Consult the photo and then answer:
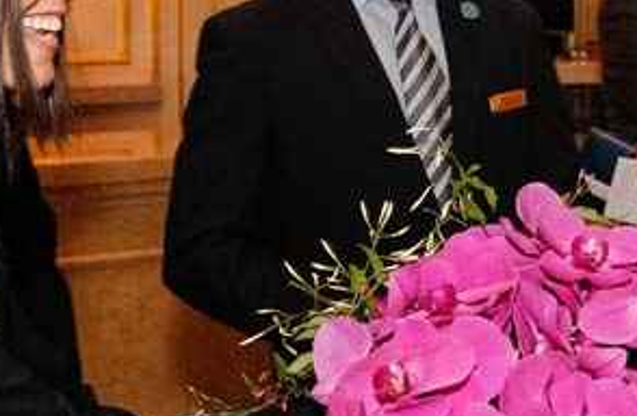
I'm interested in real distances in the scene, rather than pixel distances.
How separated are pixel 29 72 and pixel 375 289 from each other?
444mm

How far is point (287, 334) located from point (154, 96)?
5174 millimetres

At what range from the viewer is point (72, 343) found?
2027mm

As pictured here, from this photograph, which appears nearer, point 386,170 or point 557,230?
point 557,230

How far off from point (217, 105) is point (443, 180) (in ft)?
1.39

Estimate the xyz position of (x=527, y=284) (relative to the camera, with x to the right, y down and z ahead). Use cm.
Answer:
(19, 7, 132)

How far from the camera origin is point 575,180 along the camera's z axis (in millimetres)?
2892

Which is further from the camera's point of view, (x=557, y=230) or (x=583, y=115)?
(x=583, y=115)

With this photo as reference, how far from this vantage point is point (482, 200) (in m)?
2.71

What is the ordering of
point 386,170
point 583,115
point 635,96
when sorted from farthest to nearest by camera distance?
point 583,115, point 635,96, point 386,170

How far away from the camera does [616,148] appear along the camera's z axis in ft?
9.51

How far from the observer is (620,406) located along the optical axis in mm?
1227

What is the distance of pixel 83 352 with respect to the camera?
446cm

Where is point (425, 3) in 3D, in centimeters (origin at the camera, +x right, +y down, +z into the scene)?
(20, -39, 283)

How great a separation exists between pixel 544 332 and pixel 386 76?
144 cm

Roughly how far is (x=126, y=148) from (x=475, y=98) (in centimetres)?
304

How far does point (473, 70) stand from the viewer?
278 centimetres

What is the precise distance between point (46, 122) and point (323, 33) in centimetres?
99

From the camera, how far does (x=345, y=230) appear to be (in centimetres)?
267

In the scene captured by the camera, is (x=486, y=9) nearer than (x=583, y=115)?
Yes

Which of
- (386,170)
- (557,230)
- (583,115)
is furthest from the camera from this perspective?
(583,115)

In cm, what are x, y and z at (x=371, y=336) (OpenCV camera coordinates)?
(5, 12, 134)

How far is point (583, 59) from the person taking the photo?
20.3 feet
